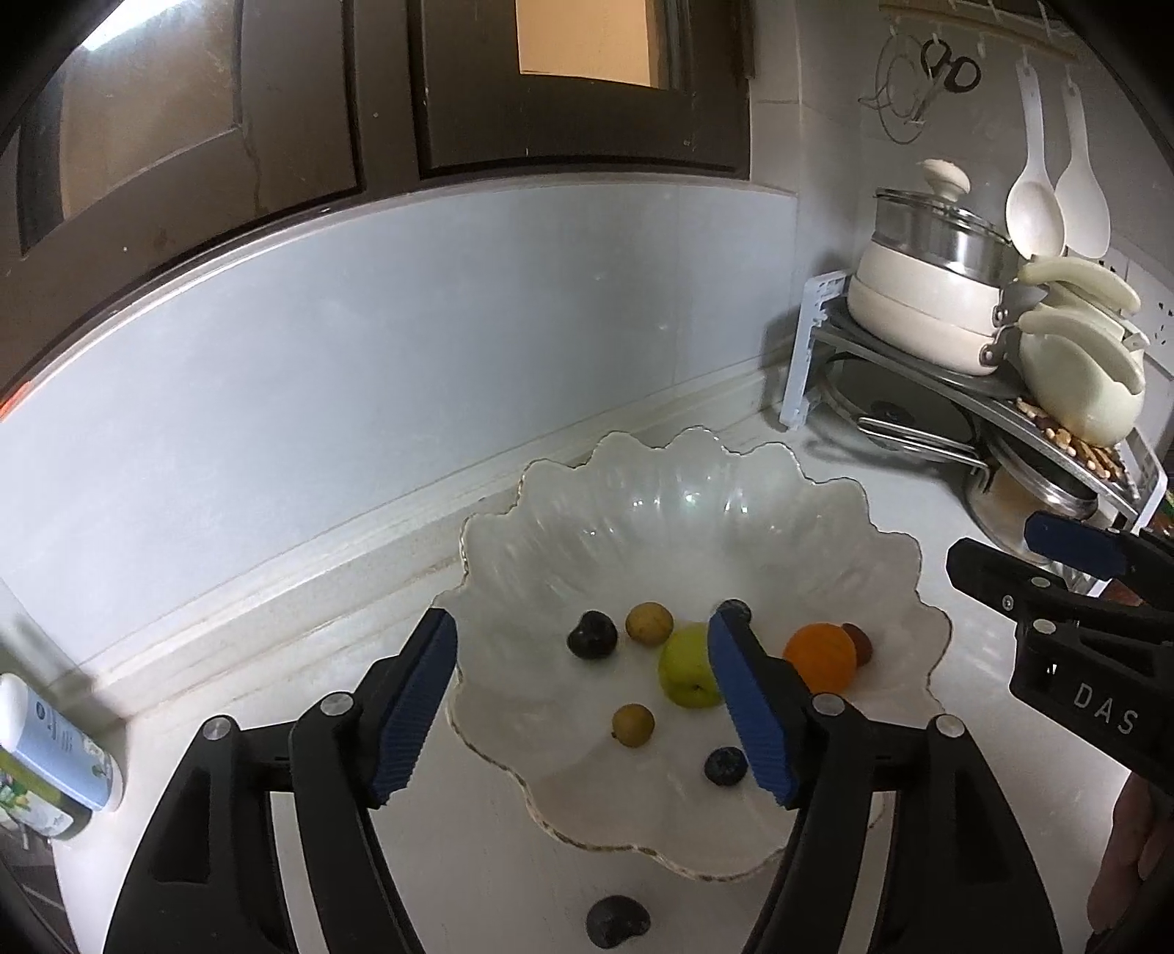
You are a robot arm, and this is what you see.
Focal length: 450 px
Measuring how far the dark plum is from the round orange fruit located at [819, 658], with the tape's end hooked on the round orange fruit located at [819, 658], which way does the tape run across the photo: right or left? left
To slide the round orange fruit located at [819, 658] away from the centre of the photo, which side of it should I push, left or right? left
